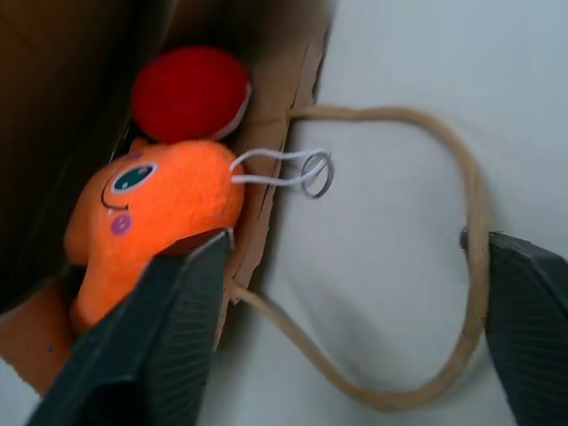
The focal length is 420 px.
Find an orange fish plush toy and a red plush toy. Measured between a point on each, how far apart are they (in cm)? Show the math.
Orange fish plush toy: at (155, 204), depth ≈ 16.1 cm
Red plush toy: at (189, 92), depth ≈ 18.3 cm
Offset across the image ≈ 4.9 cm
Depth offset = 18.3 - 16.1 = 2.2 cm
Straight-line distance = sqrt(offset across the image^2 + depth offset^2) = sqrt(4.9^2 + 2.2^2) = 5.4 cm
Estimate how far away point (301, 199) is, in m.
0.176
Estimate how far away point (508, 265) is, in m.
0.080
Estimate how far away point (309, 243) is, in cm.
16.4
